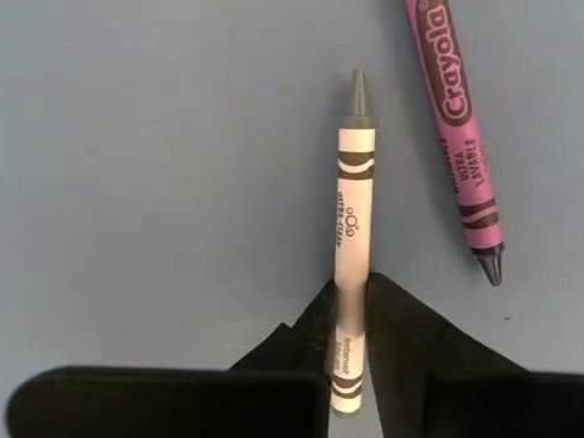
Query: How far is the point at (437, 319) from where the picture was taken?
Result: Its depth is about 75 millimeters.
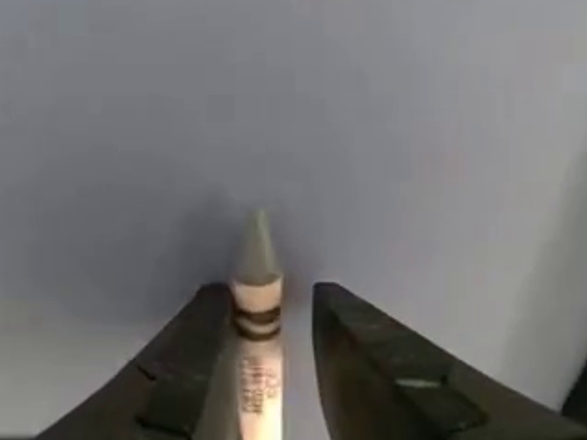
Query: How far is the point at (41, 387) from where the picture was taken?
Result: Its depth is about 99 millimeters.
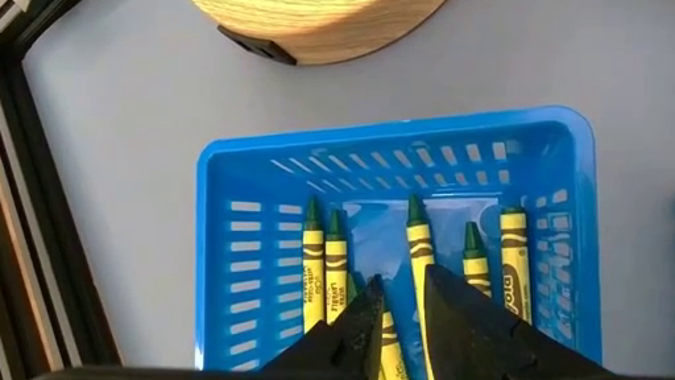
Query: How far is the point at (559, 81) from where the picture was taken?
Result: Its depth is about 152 millimeters.
